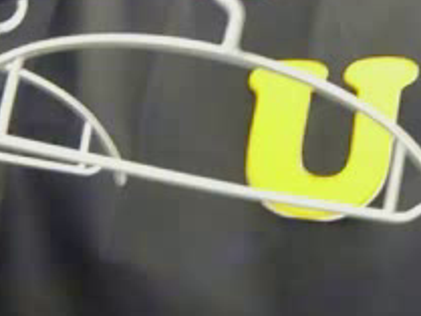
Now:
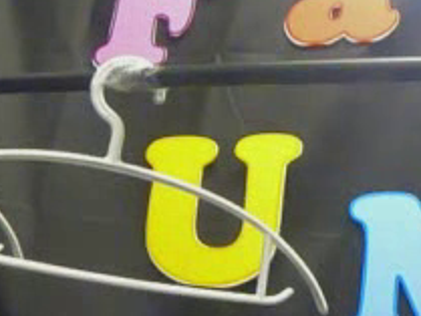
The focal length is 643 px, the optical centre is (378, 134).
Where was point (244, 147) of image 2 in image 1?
[355, 72]
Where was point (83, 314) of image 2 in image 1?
[175, 249]
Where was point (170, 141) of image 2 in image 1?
[276, 68]
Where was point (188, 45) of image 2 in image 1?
out of view
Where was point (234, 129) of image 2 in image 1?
[345, 53]
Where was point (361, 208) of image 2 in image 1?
out of view
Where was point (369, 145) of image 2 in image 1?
out of view
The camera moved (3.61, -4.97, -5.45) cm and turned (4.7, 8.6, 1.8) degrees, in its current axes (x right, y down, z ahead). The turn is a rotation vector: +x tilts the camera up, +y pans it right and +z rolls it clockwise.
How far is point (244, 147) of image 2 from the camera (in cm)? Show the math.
Same point in image 1: (355, 72)
Lens distortion: too large to triangulate
Depth ≈ 114.0 cm
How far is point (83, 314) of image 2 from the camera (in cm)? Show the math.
Same point in image 1: (175, 249)
Lens distortion: too large to triangulate
Depth ≈ 101.0 cm
